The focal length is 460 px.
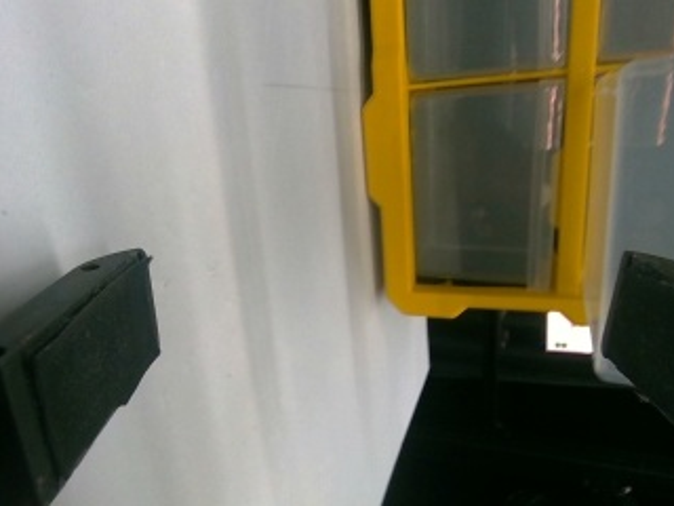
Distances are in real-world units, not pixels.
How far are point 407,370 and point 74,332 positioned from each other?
0.351m

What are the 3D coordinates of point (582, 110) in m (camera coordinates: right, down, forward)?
(0.125, -0.072, 0.230)

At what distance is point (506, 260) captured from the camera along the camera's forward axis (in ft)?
0.877

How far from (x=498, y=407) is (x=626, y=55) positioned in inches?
48.74

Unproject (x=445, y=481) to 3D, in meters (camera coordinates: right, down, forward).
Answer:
(0.295, 0.622, 1.234)

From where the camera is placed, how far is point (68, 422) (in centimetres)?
6.2

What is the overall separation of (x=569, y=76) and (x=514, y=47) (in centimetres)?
3.1

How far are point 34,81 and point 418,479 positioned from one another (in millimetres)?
1372

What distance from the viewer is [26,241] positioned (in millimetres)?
82

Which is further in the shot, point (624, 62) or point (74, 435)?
point (624, 62)

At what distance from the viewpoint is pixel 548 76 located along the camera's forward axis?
0.231 metres

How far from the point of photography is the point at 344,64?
0.235 metres

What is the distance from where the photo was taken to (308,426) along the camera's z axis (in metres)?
0.200

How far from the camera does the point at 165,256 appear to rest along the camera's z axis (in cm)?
11.6

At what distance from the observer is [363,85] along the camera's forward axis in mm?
264

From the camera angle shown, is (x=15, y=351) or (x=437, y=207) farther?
(x=437, y=207)

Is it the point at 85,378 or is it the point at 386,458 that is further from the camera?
the point at 386,458

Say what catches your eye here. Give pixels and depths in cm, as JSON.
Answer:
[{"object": "organizer", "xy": [485, 178], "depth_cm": 25.9}]
